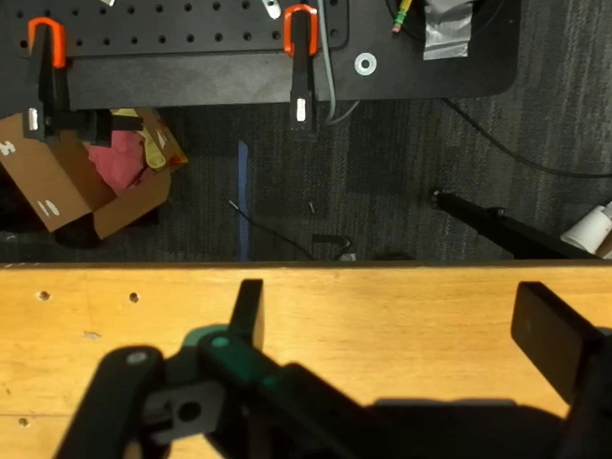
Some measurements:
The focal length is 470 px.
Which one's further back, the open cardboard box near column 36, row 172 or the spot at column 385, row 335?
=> open cardboard box near column 36, row 172
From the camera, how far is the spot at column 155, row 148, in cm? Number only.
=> 120.6
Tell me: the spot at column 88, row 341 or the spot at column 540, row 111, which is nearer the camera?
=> spot at column 88, row 341
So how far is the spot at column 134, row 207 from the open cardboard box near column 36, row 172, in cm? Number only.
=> 23.3
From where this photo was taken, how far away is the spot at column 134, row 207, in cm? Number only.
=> 120.5
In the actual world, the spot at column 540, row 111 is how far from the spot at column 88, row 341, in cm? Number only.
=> 120.7
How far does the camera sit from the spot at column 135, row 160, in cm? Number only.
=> 119.5
